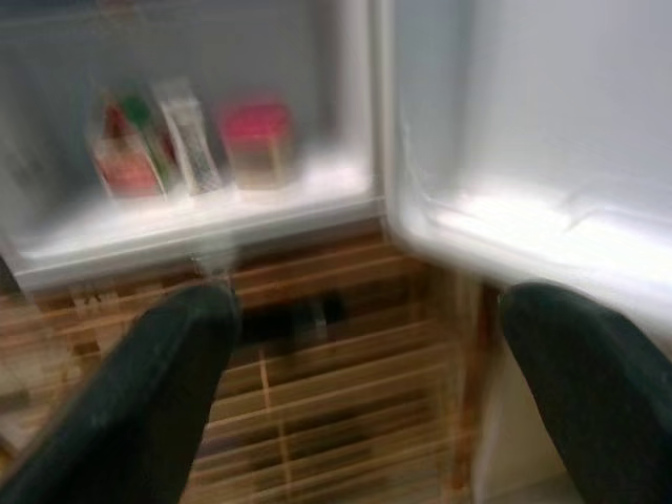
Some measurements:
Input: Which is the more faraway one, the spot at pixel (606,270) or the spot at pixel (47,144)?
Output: the spot at pixel (47,144)
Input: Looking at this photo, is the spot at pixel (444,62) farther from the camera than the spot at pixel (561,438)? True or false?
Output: true
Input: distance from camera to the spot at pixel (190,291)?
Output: 8.4 cm
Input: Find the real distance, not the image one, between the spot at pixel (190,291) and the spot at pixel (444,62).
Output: 23.2 cm
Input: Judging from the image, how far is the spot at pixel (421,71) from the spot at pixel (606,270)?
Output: 15.2 cm
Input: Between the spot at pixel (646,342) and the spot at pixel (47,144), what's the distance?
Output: 56.7 cm
